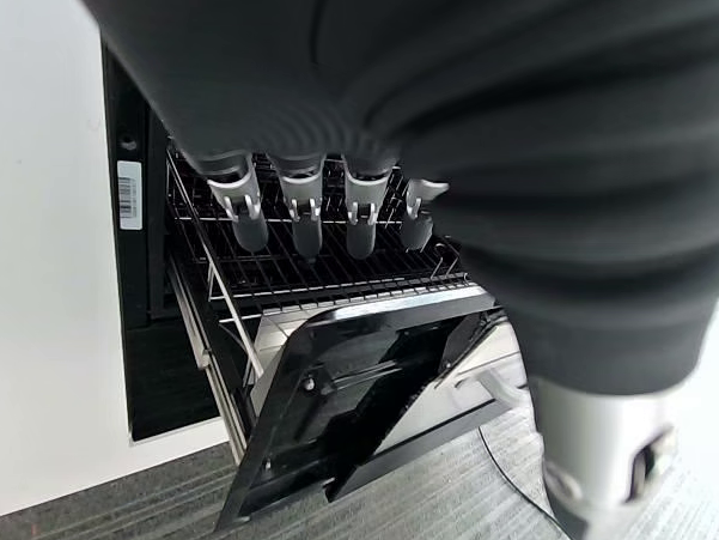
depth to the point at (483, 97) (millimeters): 56
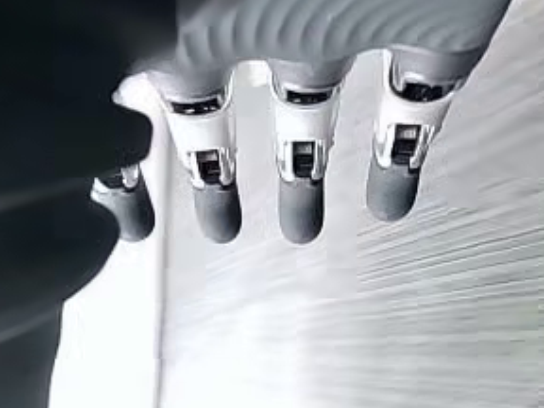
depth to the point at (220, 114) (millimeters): 168
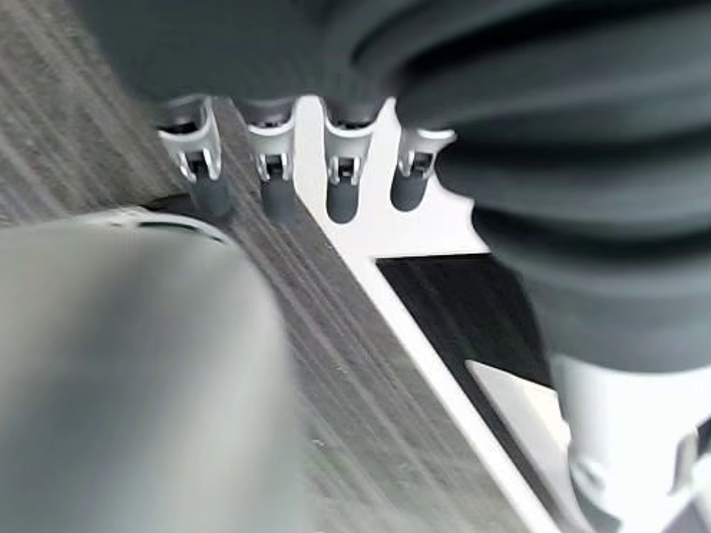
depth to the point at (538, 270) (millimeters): 72
